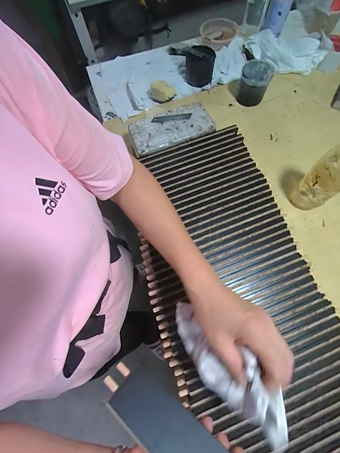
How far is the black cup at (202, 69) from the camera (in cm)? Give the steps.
Edge pixels: (200, 45), (200, 87)
True span ≈ 13.0 cm
Span in the image = 87 − 45 = 42 px
Focal length ≈ 210 px
Distance = focal length × true span ÷ span in the image = 210 × 13.0 ÷ 42 = 65.0 cm
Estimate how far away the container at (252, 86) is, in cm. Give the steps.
Edge pixels: (263, 61), (243, 106)
True span ≈ 14.0 cm
Span in the image = √((263 − 243)² + (106 − 61)²) = 49 px
Distance = focal length × true span ÷ span in the image = 210 × 14.0 ÷ 49 = 60.0 cm
